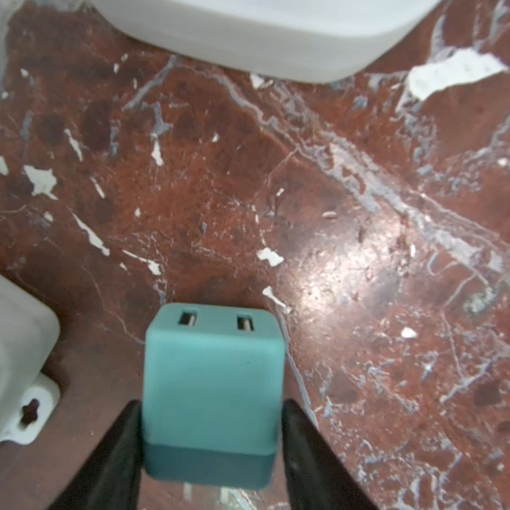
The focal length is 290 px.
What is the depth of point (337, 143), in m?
0.091
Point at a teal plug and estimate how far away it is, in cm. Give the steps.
Location: (214, 349)
Edges: (143, 390), (282, 401)
Span in the image = √((282 − 143)² + (401 − 390)²) = 139 px
Actual span ≈ 3.9 cm
Depth = focal length × actual span / span in the image = 290 × 3.9 / 139 = 8.1 cm
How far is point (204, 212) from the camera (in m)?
0.097
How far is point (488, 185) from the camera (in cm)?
9.1
